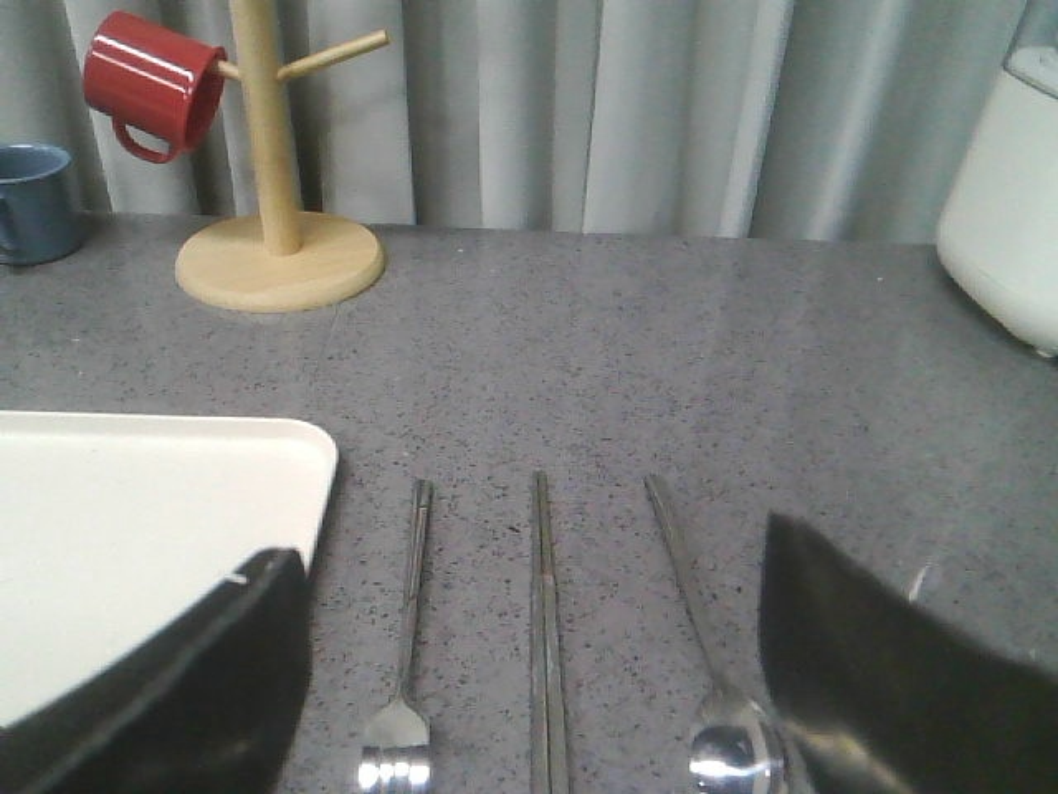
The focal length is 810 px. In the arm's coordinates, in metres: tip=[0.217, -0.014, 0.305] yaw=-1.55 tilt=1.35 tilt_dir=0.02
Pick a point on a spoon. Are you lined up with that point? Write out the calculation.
Spoon: pixel (729, 733)
Spot straight below the gripper: below the image
Error right in the image ~ 0.076 m
Error up in the image ~ 0.109 m
Image right, in the arm's axes = (cos(yaw), sin(yaw)) = (cos(-1.55), sin(-1.55)) = (0.021, -1.000)
Image up, in the arm's axes = (-sin(yaw), cos(yaw)) = (1.000, 0.021)
Move = error right * image right + error up * image up = 0.076 * (0.021, -1.000) + 0.109 * (1.000, 0.021) = (0.111, -0.074) m
New position = tip + move = (0.217, -0.014) + (0.111, -0.074) = (0.328, -0.088) m
Length of the move = sqrt(0.111**2 + (-0.074)**2) = 0.133 m
Lined up (within 0.02 m)? 0.133 >= 0.02, so no
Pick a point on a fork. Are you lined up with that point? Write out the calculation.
Fork: pixel (410, 629)
Spot straight below the gripper: below the image
Error right in the image ~ -0.052 m
Error up in the image ~ 0.151 m
Image right, in the arm's axes = (cos(yaw), sin(yaw)) = (cos(-1.55), sin(-1.55)) = (0.021, -1.000)
Image up, in the arm's axes = (-sin(yaw), cos(yaw)) = (1.000, 0.021)
Move = error right * image right + error up * image up = -0.052 * (0.021, -1.000) + 0.151 * (1.000, 0.021) = (0.150, 0.055) m
New position = tip + move = (0.217, -0.014) + (0.150, 0.055) = (0.367, 0.041) m
Length of the move = sqrt(0.150**2 + 0.055**2) = 0.160 m
Lined up (within 0.02 m)? 0.160 >= 0.02, so no
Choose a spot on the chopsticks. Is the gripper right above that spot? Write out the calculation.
Chopsticks: pixel (544, 664)
Spot straight below the gripper: below the image
Error right in the image ~ 0.005 m
Error up in the image ~ 0.138 m
Image right, in the arm's axes = (cos(yaw), sin(yaw)) = (cos(-1.55), sin(-1.55)) = (0.021, -1.000)
Image up, in the arm's axes = (-sin(yaw), cos(yaw)) = (1.000, 0.021)
Move = error right * image right + error up * image up = 0.005 * (0.021, -1.000) + 0.138 * (1.000, 0.021) = (0.138, -0.002) m
New position = tip + move = (0.217, -0.014) + (0.138, -0.002) = (0.355, -0.016) m
Length of the move = sqrt(0.138**2 + (-0.002)**2) = 0.138 m
Lined up (within 0.02 m)? 0.138 >= 0.02, so no
